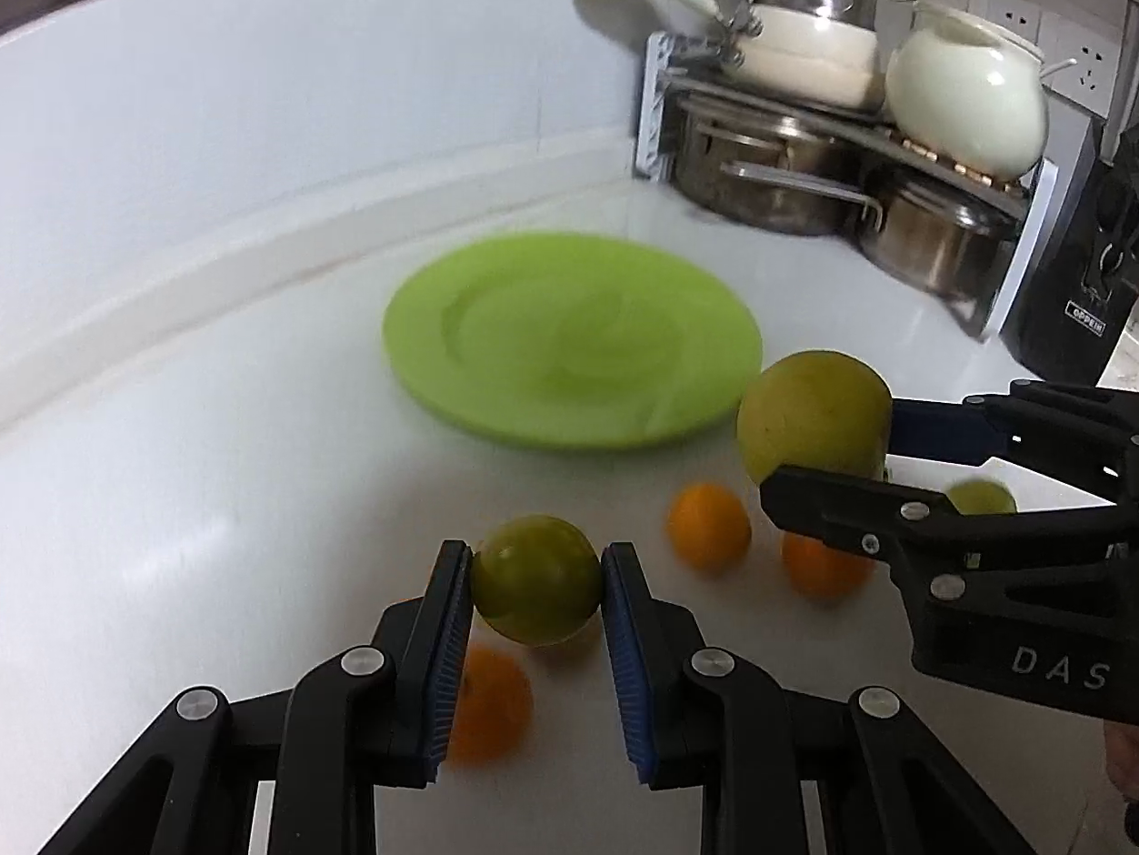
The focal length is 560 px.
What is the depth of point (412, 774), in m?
0.063
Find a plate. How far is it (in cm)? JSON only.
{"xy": [453, 354], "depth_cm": 30.2}
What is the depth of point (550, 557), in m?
0.114
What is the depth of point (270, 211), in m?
0.351
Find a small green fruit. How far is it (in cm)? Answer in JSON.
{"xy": [534, 592], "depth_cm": 11.2}
